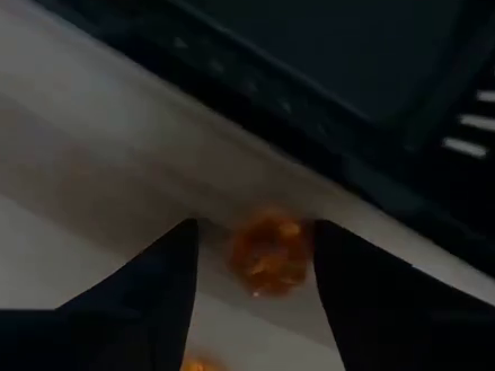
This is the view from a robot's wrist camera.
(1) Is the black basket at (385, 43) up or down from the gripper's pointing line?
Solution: up
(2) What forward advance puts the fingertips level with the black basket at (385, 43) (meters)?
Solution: 0.007 m
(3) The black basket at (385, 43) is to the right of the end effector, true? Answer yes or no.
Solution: yes
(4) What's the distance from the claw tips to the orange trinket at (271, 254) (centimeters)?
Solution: 0.8 cm
